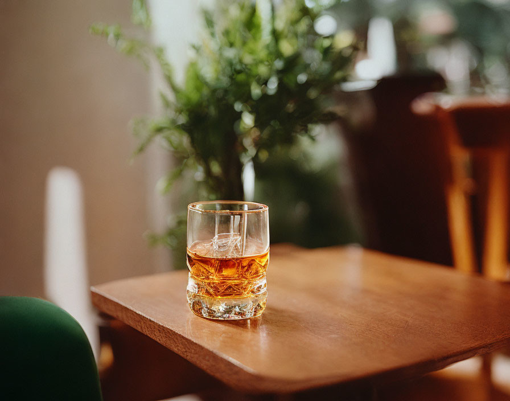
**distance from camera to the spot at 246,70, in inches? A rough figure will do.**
approximately 37 in

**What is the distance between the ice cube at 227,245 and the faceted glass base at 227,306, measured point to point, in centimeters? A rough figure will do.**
approximately 5 cm

